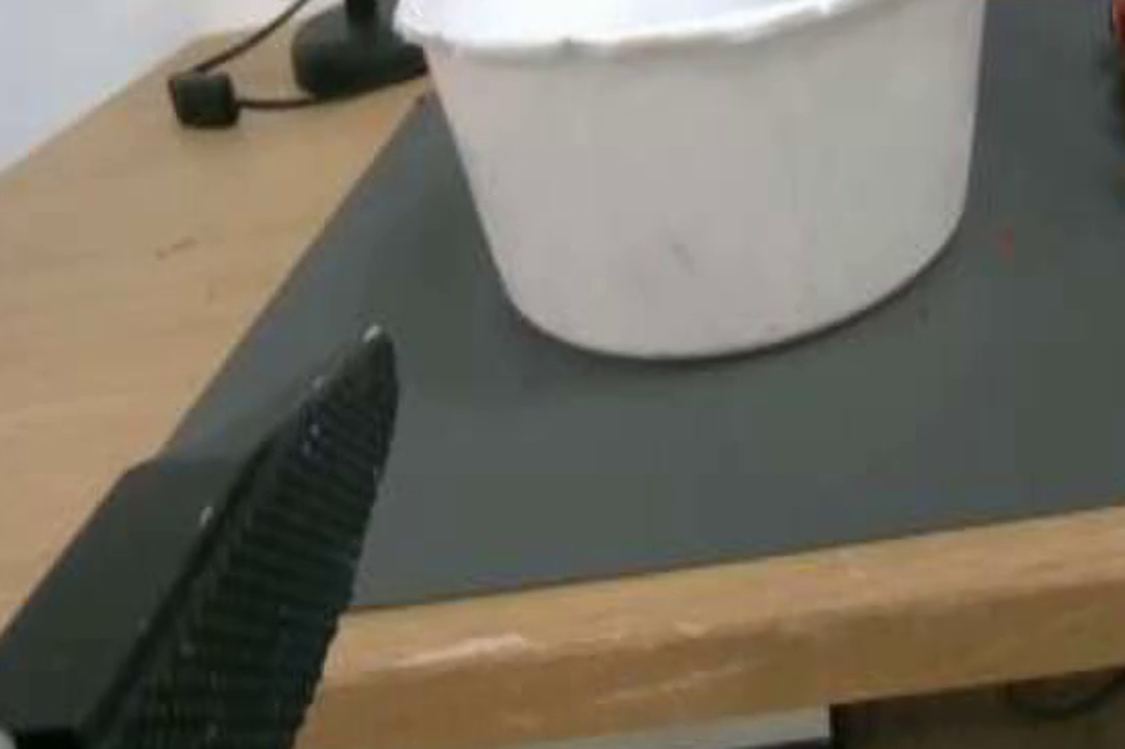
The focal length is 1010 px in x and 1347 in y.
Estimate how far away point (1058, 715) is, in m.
1.154
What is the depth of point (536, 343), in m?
0.365
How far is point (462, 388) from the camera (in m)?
0.350
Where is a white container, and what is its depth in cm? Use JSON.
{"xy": [709, 76], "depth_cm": 29.0}
